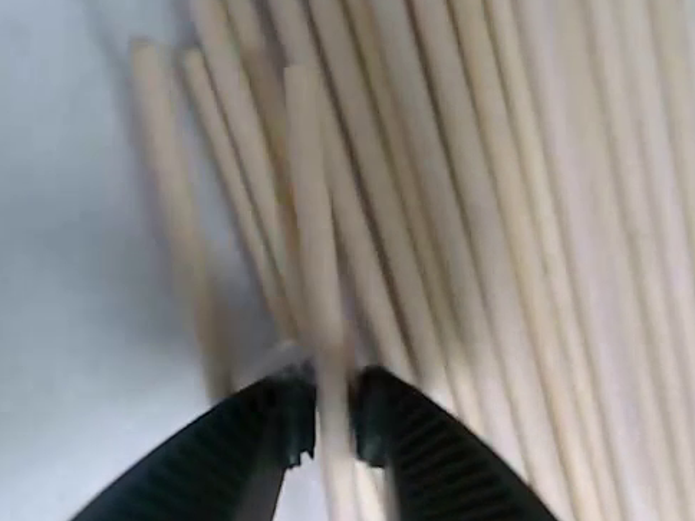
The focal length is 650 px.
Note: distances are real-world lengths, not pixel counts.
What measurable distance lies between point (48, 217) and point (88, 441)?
0.143 feet

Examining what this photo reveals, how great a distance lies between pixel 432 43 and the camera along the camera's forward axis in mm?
116

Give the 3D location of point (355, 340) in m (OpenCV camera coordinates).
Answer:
(0.002, 0.016, 0.128)

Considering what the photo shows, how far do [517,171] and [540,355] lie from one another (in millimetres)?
40

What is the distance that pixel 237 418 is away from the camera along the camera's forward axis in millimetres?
111

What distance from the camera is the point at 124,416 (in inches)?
4.93

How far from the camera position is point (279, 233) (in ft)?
0.391

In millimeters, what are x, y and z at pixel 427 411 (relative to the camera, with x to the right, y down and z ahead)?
(14, 27, 114)

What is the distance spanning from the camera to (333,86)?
118mm

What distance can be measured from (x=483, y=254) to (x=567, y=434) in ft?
0.153

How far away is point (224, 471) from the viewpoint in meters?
0.098

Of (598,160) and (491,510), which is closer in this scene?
(491,510)

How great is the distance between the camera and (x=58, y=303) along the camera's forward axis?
0.390ft

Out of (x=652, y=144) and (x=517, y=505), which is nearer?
(x=517, y=505)

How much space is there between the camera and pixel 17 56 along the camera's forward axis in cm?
10.9

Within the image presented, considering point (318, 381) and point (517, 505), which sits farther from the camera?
point (318, 381)

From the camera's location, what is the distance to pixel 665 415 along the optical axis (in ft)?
0.468

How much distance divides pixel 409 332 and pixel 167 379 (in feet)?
0.158

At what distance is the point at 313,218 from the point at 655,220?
0.071m

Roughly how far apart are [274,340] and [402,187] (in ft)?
0.126

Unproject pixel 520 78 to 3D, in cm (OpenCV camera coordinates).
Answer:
(3.2, -3.3, 11.9)
